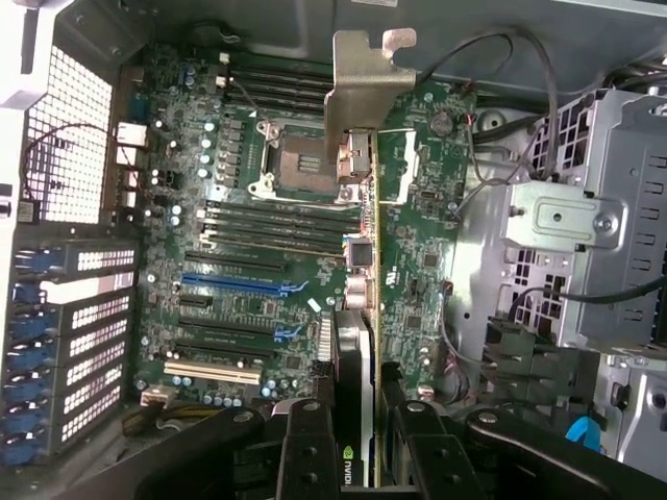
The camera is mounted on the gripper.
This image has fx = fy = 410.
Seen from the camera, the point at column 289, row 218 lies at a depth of 14.6 inches.
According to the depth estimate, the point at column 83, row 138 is 11.8 inches from the camera.
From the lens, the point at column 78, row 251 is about 10.9 inches away.
